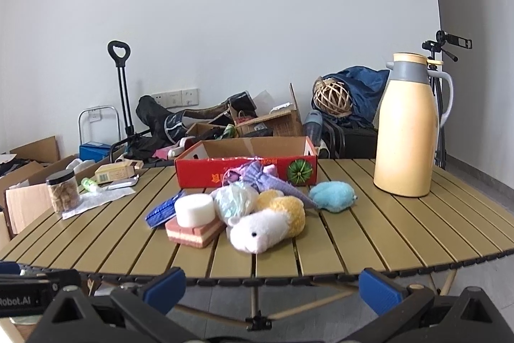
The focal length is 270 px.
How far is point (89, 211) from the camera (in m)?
0.52
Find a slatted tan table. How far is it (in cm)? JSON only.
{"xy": [397, 235], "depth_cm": 40.1}
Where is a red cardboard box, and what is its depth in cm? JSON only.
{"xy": [196, 174], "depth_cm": 59.9}
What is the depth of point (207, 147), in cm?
80.2
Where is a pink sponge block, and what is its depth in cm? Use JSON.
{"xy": [193, 232], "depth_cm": 37.8}
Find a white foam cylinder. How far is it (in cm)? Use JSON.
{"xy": [194, 209], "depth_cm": 37.3}
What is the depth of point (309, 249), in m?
0.38
